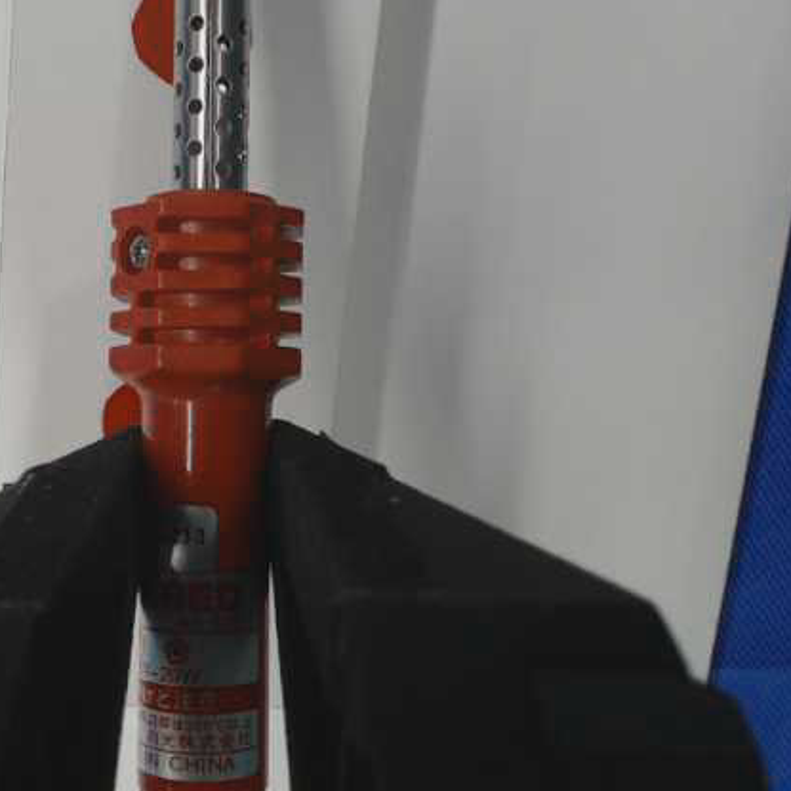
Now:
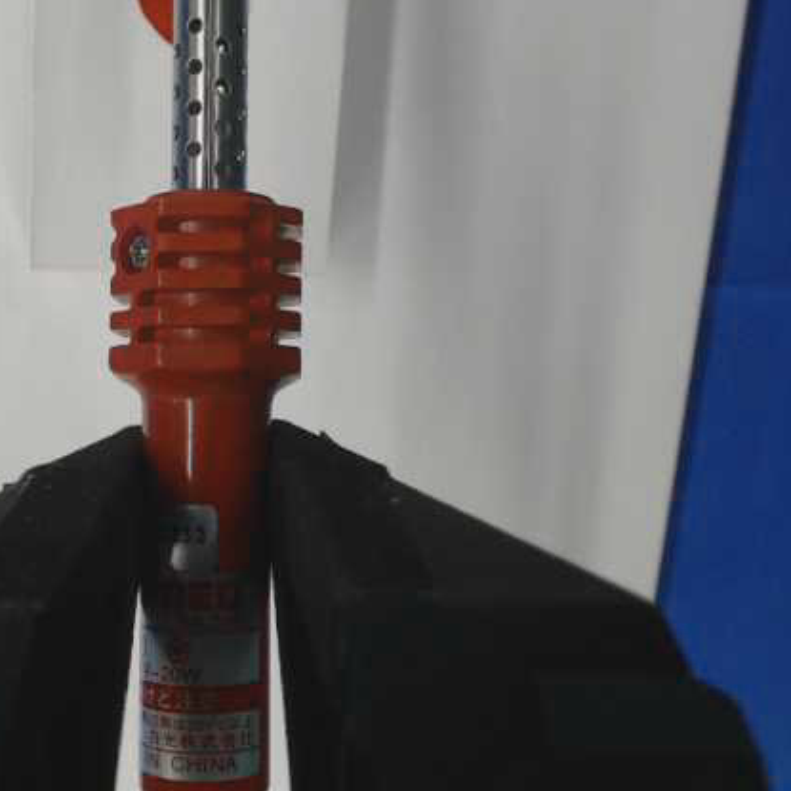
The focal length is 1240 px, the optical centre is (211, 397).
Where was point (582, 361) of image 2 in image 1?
hidden
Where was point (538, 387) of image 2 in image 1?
hidden
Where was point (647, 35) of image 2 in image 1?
[661, 420]
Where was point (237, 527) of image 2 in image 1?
moved
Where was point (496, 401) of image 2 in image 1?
hidden
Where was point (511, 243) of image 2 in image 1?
hidden
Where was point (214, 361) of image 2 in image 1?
moved
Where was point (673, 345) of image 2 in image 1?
hidden
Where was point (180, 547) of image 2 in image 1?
moved
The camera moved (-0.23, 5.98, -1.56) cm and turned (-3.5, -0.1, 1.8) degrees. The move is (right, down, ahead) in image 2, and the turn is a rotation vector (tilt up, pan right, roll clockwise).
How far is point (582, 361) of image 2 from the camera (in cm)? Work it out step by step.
Match in image 1: hidden, so can't triangulate
Depth ≈ 26.5 cm
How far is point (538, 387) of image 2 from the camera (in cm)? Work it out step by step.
Match in image 1: hidden, so can't triangulate
Depth ≈ 26.5 cm
